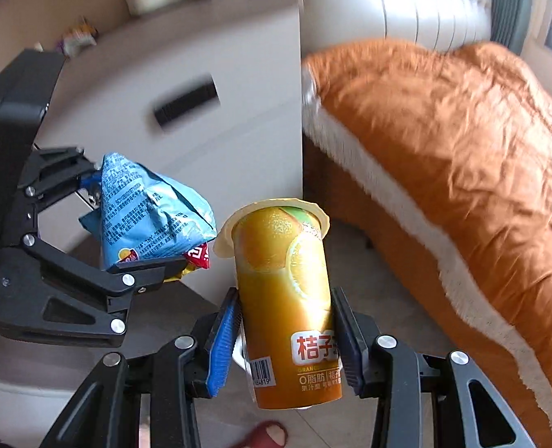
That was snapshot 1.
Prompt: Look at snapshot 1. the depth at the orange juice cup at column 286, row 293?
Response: about 96 mm

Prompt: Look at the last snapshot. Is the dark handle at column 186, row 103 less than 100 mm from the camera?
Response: no

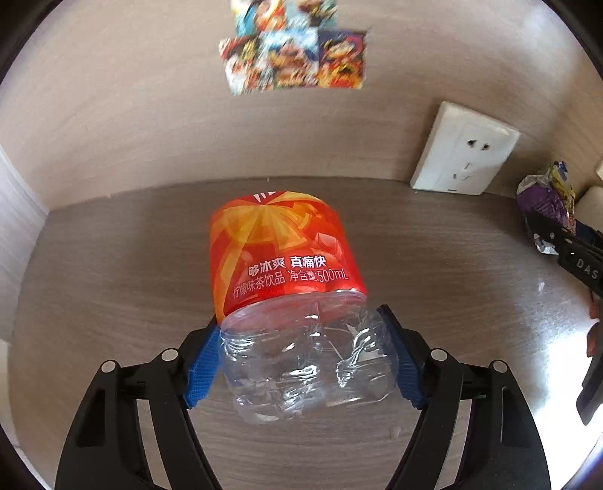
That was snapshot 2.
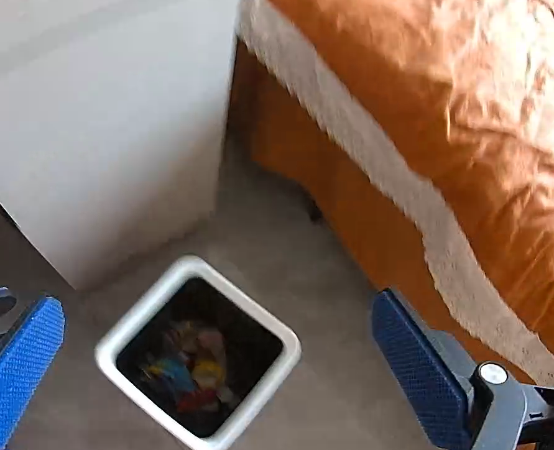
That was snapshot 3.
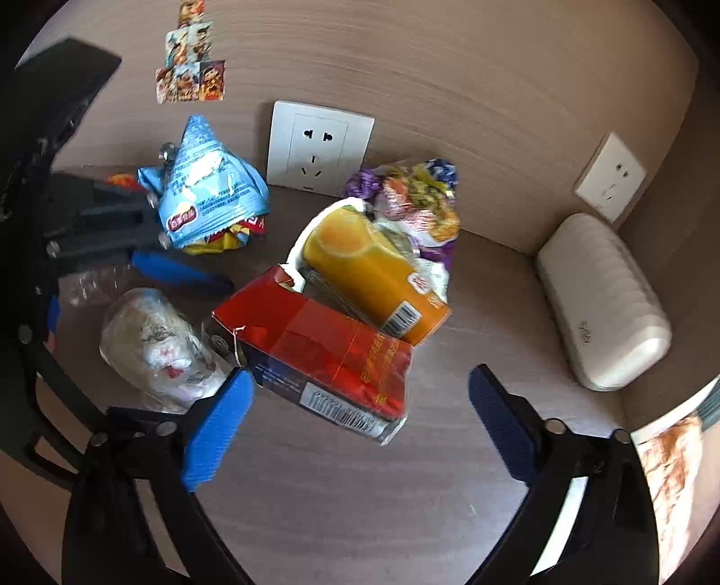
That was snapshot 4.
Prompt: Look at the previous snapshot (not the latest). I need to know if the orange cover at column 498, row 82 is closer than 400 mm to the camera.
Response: no

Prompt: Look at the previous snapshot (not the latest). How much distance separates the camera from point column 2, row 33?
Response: about 201 mm

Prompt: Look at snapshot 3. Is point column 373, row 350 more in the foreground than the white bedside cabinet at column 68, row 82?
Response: no

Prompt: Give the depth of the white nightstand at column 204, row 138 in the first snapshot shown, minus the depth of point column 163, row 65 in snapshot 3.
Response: -68 mm

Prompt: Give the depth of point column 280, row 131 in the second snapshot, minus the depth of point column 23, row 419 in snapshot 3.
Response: -442 mm

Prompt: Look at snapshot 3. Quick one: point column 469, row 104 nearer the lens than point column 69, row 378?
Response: yes

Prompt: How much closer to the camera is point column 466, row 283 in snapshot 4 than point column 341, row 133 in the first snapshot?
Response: 301 mm

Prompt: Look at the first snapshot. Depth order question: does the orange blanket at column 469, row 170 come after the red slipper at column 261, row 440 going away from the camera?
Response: no

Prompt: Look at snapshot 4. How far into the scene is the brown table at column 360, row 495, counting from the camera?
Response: about 108 mm

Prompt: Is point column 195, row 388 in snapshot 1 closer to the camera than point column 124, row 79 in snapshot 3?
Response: yes

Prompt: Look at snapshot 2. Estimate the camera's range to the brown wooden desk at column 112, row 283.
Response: about 148 mm

